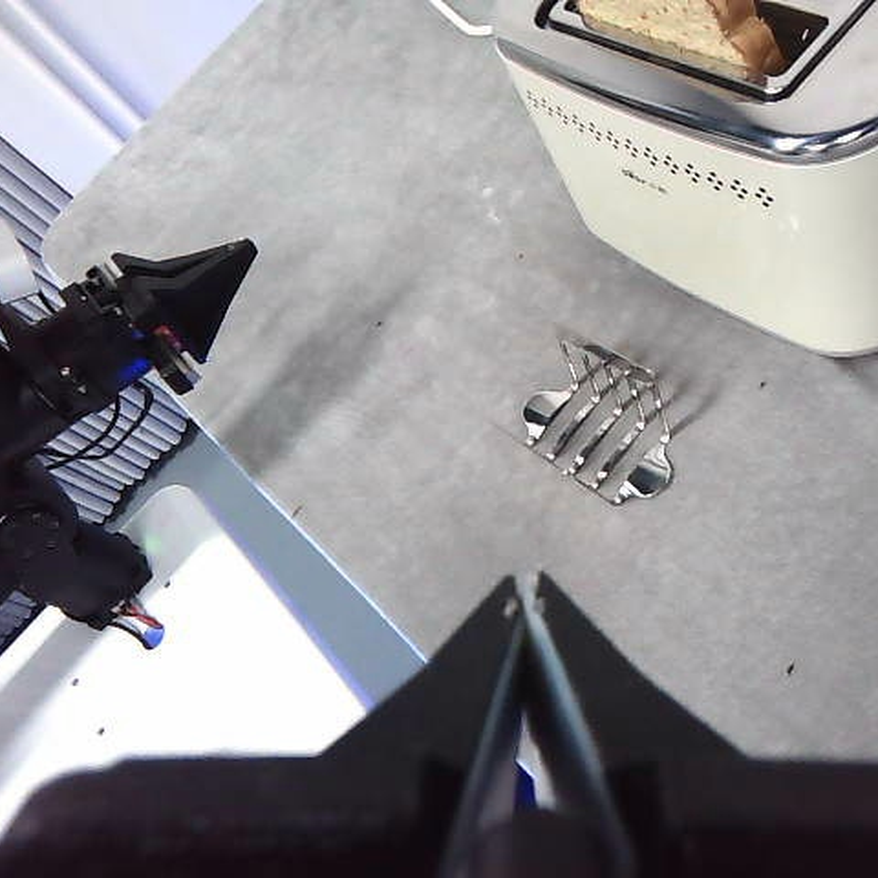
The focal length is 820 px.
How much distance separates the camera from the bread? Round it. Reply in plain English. 14 inches.
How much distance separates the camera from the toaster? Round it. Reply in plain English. 14 inches.
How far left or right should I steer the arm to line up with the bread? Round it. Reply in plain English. 3 inches to the right, more or less.
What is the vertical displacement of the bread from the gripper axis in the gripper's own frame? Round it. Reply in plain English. About 4 inches up.
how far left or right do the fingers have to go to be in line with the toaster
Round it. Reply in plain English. 5 inches to the right, approximately.
